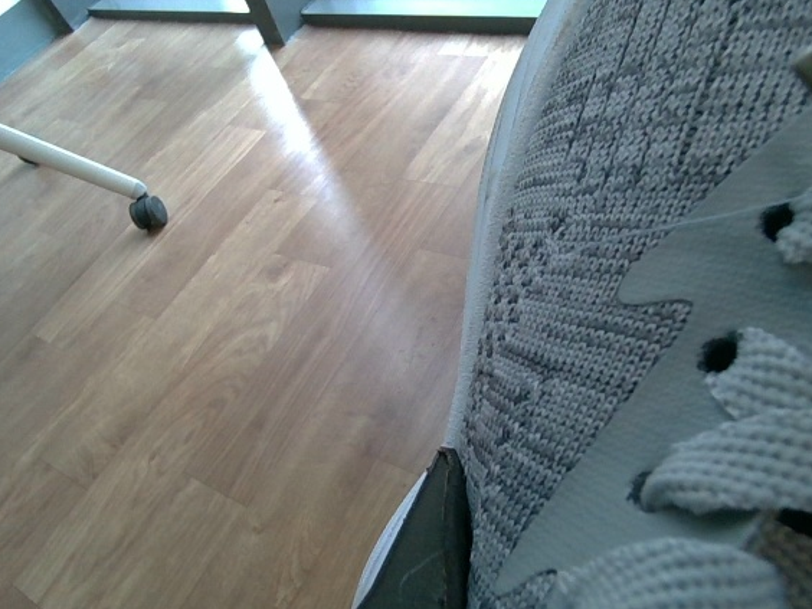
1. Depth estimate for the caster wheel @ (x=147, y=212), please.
I'd say 97.6 cm.
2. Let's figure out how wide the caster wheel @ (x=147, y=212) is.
It measures about 5.8 cm.
